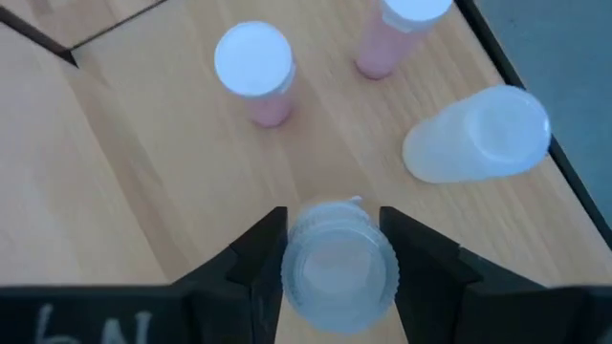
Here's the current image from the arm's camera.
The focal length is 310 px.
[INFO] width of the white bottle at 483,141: 2.9 cm
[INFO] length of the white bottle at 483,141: 6.4 cm
